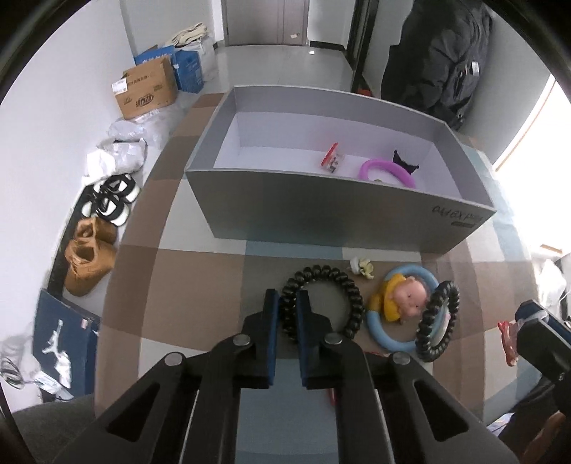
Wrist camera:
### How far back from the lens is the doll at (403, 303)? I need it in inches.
4.1

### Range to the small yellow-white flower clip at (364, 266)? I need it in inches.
5.1

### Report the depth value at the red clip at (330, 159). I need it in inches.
6.5

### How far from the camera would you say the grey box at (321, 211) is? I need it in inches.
4.3

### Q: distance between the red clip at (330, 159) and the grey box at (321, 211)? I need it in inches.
3.0

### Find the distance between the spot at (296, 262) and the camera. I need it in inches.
5.4

